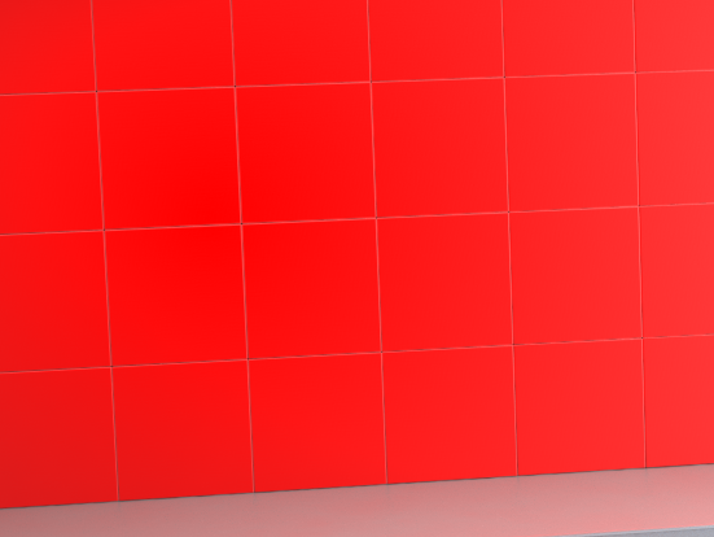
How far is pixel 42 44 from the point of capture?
408 cm

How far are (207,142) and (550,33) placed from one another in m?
1.33

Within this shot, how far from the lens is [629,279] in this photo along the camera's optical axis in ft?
14.4

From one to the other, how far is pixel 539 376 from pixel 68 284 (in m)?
1.79

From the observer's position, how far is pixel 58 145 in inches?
162

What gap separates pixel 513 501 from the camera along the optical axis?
4.01 metres

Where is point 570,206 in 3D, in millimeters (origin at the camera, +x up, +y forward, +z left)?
(231, 4359, -801)

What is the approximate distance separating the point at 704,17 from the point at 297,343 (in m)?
1.95

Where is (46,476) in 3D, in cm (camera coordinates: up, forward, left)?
(-76, 415, 114)

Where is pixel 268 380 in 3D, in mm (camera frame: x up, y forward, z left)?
(-415, 4240, 327)

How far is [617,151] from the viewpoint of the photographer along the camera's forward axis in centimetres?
437

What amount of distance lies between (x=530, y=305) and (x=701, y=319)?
2.19ft

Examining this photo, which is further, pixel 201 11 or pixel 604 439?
pixel 604 439

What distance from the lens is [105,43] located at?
13.5 ft

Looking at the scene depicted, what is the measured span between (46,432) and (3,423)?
157 mm

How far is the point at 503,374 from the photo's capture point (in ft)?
14.3

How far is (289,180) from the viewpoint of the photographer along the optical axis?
422 cm

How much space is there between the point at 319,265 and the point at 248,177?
42cm

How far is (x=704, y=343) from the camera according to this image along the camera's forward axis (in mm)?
4447

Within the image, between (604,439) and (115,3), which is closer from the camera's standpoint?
(115,3)
